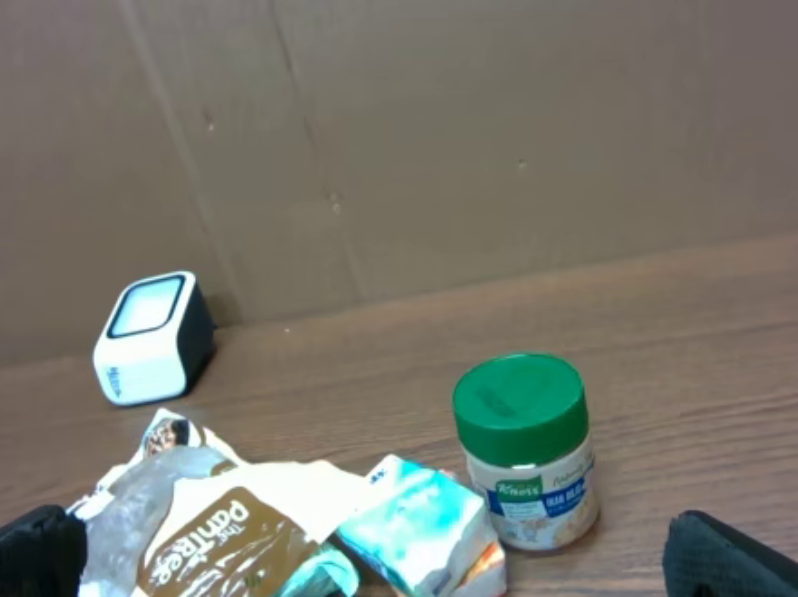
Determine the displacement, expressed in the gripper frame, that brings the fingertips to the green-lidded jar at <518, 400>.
right 6 centimeters; down 8 centimeters; forward 17 centimeters
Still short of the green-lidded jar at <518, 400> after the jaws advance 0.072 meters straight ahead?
yep
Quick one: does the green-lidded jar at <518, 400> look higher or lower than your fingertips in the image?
higher
